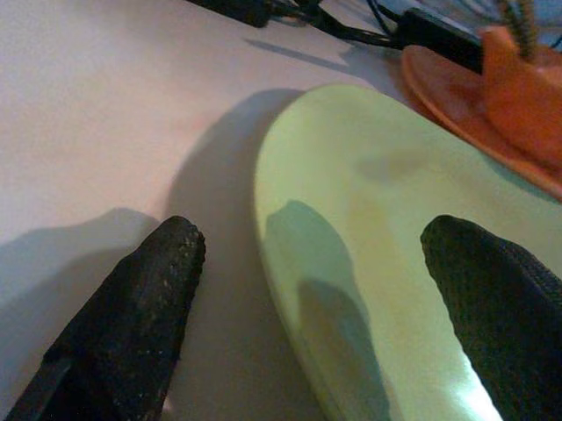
Relative to the camera, the surface at column 300, row 68 sits at a depth of 24.9 centimetres.
The z-distance from the camera to the surface at column 387, row 203 is 15.7 centimetres.
The surface at column 362, row 139 is at a depth of 17.5 centimetres.
From where the picture was taken, the surface at column 475, row 323 is about 7.8 centimetres away.
The vector from the surface at column 300, row 68 to the surface at column 495, row 339 has a length of 21.9 centimetres.
